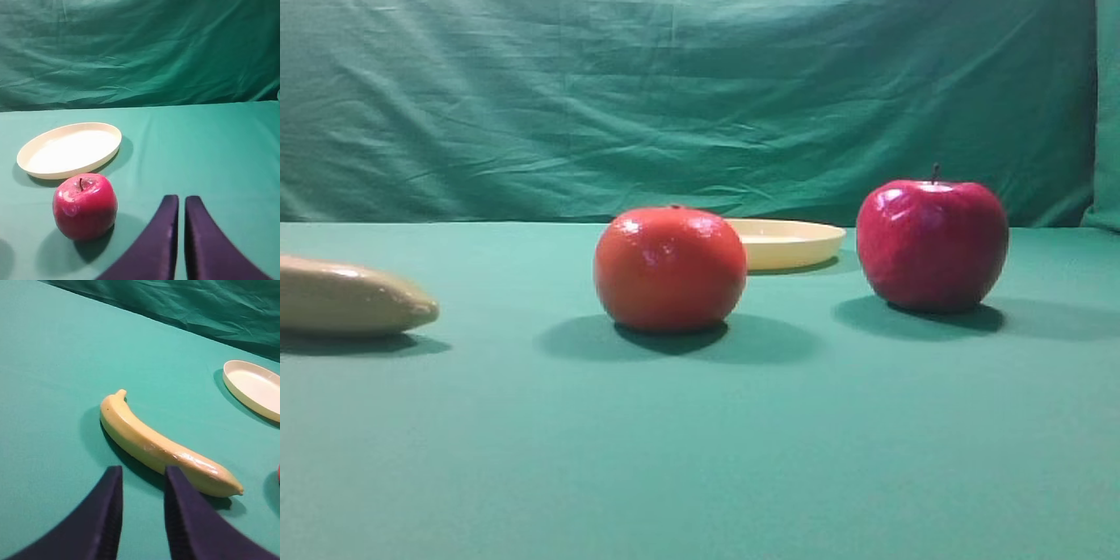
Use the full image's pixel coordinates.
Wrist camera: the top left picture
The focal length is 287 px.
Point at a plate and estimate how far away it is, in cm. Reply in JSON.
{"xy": [69, 149], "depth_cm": 56.7}
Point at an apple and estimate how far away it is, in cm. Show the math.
Location: (84, 206)
Edges: (75, 176), (95, 237)
Apparent size = √((95 − 75)² + (237 − 176)²) = 64 px
Real size ≈ 7.9 cm
Depth = focal length × real size / apparent size = 287 × 7.9 / 64 = 35.4 cm
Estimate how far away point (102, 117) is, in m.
0.695
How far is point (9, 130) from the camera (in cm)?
67.1
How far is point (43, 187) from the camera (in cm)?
47.0
